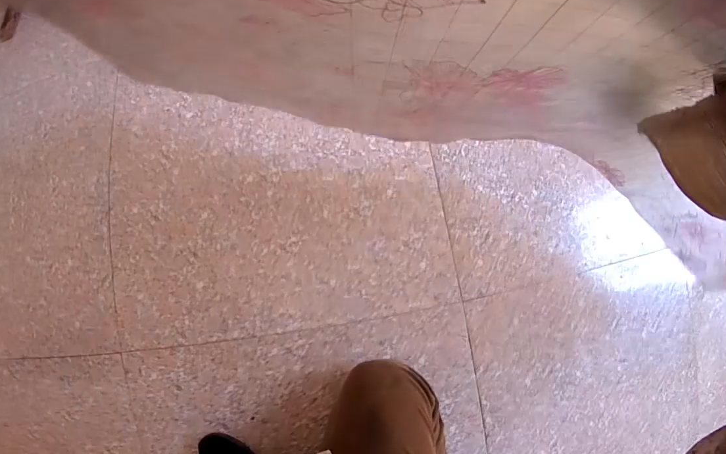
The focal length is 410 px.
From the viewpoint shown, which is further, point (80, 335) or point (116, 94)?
point (116, 94)

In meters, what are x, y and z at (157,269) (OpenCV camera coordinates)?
(-0.351, 0.071, 0.621)

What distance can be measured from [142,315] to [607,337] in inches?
34.31

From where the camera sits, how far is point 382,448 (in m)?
0.454

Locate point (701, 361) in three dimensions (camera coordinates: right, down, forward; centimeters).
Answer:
(84.8, 33.9, 70.6)

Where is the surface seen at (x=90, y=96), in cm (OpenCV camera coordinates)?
(-56.7, -27.0, 66.3)

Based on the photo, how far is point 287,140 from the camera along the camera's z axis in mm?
693

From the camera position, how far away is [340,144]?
27.48 inches

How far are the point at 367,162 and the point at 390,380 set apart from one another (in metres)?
0.367

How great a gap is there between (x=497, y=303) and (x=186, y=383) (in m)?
0.551

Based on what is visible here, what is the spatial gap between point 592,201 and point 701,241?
0.900ft

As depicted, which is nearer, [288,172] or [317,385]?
[317,385]

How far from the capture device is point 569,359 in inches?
26.08

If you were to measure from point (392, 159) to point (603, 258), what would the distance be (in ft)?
1.562

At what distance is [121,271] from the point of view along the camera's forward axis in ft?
1.995

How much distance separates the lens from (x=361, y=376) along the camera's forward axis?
529 mm

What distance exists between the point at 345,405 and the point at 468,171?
0.457 m

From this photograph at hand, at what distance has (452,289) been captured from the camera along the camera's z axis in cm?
66.7

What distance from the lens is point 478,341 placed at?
2.147ft

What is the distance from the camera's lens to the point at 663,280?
730 millimetres
